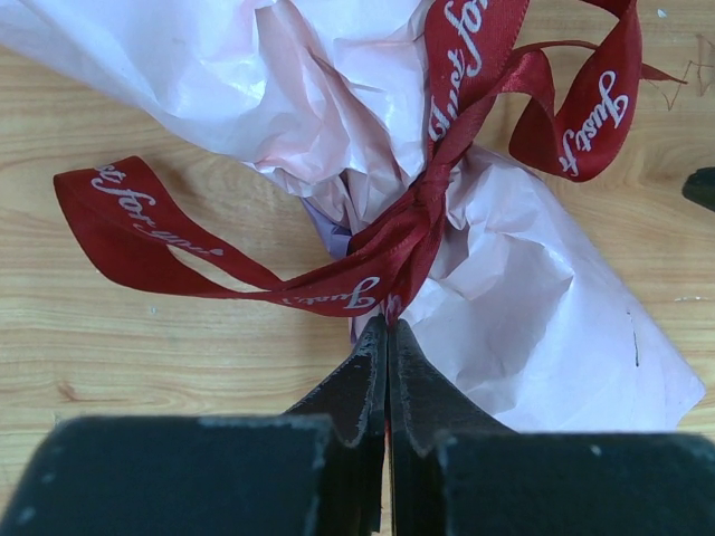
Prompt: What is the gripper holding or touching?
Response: A dark red ribbon

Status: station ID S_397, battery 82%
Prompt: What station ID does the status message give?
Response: The station ID is S_397.

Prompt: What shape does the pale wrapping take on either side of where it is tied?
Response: It fans out from the gathered middle, a bit like a bow tie.

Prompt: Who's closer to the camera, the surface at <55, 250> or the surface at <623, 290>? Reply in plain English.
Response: Between the surface at <55, 250> and the surface at <623, 290>, the one closer to the camera is the surface at <623, 290>.

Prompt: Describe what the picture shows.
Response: A black gripper reaches down to a dark red ribbon with white script lettering, tied around crinkled pale wrapping on a light wood-grain surface.

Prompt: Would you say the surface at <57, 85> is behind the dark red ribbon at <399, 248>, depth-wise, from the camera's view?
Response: yes

